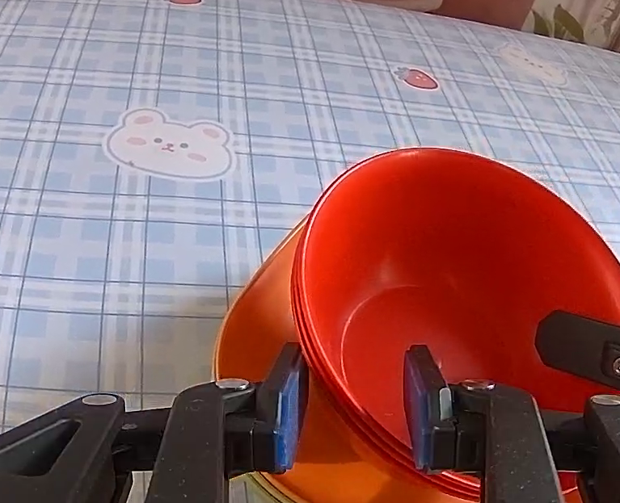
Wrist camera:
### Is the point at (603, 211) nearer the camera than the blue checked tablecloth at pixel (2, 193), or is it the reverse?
Of the point at (603, 211) and the blue checked tablecloth at pixel (2, 193), the lower depth value goes to the blue checked tablecloth at pixel (2, 193).

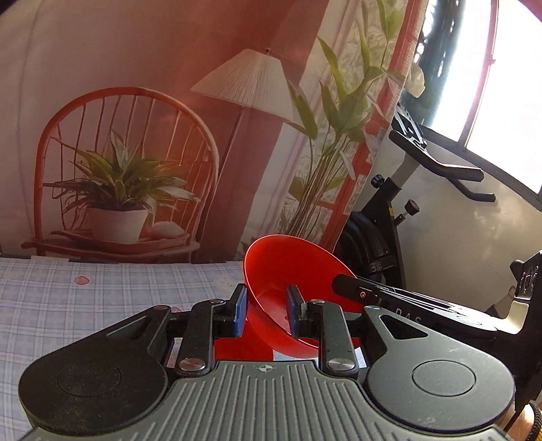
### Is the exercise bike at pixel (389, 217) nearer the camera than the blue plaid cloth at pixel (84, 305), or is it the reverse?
Of the exercise bike at pixel (389, 217) and the blue plaid cloth at pixel (84, 305), the lower depth value goes to the blue plaid cloth.

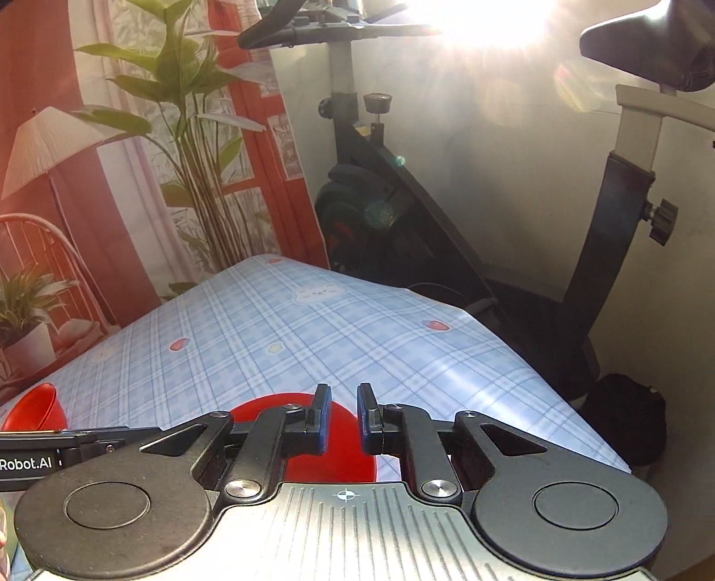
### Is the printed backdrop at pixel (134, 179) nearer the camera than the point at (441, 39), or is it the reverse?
Of the printed backdrop at pixel (134, 179) and the point at (441, 39), the lower depth value goes to the printed backdrop at pixel (134, 179).

